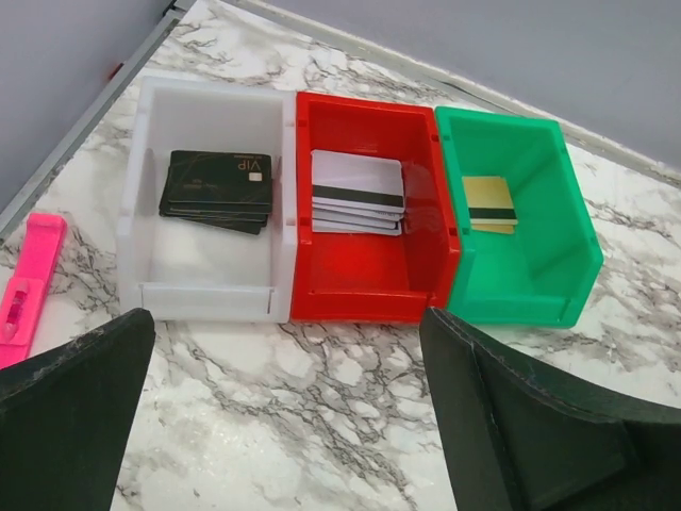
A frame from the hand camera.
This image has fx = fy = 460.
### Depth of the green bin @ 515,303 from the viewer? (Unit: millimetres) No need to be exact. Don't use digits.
Three hundred seventy-seven millimetres

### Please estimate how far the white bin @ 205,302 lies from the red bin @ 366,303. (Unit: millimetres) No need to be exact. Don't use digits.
One hundred nineteen millimetres

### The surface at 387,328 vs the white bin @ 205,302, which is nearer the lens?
The white bin @ 205,302

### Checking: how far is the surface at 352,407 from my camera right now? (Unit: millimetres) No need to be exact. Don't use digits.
Three hundred fifty-five millimetres

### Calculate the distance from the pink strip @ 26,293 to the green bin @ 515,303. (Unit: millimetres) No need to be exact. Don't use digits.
Three hundred seventy-five millimetres

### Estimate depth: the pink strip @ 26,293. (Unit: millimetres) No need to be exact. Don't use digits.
Three hundred twenty-two millimetres

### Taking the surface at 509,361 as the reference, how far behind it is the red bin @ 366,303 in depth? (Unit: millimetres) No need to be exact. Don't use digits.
Two hundred fifty-two millimetres

